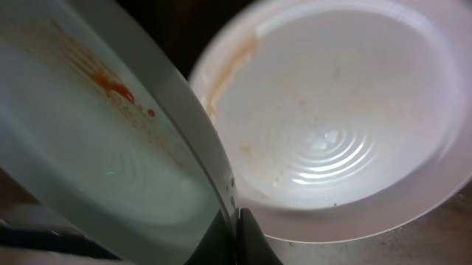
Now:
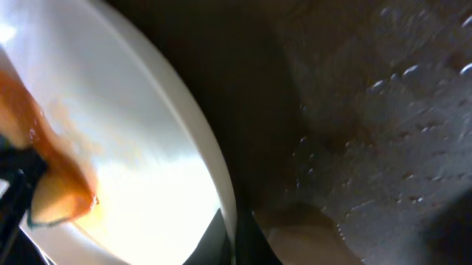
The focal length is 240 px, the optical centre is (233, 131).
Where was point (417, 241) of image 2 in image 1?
out of view
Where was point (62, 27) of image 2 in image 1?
out of view
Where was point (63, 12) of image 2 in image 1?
out of view
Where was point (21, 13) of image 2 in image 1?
out of view
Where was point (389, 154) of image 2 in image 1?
out of view
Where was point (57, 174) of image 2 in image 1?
out of view
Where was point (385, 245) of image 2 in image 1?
out of view
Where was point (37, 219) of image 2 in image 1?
out of view
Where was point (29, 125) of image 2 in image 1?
out of view
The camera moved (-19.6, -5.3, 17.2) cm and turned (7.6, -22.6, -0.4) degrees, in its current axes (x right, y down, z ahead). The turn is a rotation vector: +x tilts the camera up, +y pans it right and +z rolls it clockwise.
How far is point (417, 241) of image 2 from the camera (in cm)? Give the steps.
In image 1: out of view, so can't triangulate
Depth ≈ 6.9 cm
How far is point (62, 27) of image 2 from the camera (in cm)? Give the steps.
In image 1: out of view, so can't triangulate
Depth ≈ 9.3 cm
